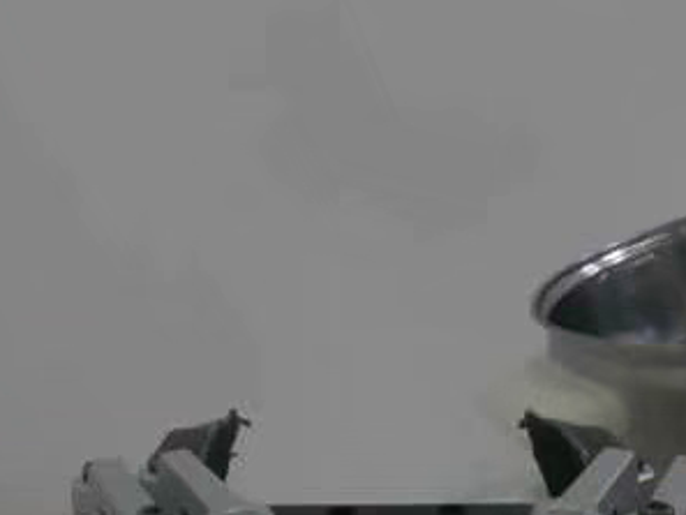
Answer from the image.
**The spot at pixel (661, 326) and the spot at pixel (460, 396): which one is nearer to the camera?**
spot at pixel (661, 326)

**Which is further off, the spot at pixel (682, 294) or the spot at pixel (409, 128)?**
spot at pixel (409, 128)

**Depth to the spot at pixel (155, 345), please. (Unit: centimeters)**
58.7

